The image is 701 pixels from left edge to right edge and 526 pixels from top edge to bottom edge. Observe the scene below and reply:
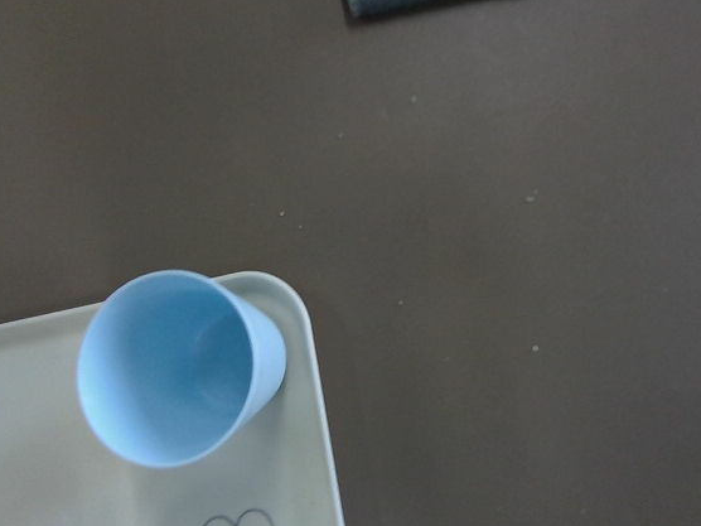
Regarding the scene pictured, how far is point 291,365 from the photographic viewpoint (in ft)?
1.02

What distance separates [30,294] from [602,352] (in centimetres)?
31.6

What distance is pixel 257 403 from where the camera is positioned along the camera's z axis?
25.6 centimetres

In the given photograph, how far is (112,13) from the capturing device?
1.174ft

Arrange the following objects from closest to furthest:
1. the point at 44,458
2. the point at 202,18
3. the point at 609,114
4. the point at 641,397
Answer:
the point at 641,397 < the point at 609,114 < the point at 44,458 < the point at 202,18

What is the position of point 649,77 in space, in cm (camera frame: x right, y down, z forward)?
(15.8, -9.8, 30.2)

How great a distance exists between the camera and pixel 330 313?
313mm

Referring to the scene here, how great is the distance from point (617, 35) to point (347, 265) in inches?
7.47

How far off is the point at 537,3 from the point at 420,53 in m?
0.07

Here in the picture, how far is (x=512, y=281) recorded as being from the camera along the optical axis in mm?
300

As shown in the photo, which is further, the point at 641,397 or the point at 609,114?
the point at 609,114

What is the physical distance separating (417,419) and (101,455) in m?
0.17

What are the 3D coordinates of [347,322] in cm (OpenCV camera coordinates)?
(-0.2, 3.2, 31.1)

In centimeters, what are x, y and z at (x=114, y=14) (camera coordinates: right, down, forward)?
(-14.3, -15.0, 35.8)

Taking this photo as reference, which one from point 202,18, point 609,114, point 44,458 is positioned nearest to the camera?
point 609,114

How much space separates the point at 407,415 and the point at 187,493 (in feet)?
0.41

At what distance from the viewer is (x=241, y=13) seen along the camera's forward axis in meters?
0.34

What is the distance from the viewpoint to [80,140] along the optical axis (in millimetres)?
350

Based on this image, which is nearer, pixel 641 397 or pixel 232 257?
pixel 641 397

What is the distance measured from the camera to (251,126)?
334mm

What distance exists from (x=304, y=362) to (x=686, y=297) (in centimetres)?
19.6

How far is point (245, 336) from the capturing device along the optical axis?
314 mm

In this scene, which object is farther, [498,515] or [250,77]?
[250,77]
